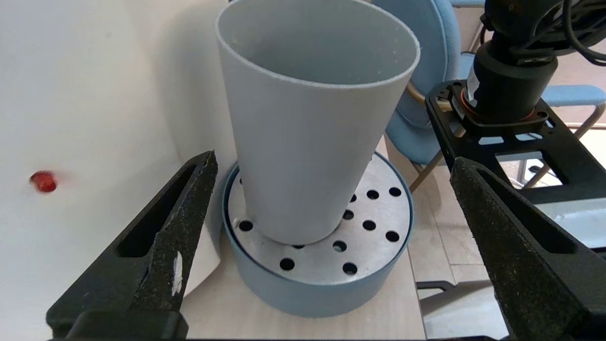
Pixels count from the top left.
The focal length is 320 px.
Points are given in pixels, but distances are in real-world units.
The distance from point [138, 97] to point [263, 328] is 0.158 metres.
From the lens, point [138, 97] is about 0.116 metres away.
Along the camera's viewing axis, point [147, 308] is 0.072 metres out.
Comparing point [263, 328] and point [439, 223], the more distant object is point [439, 223].
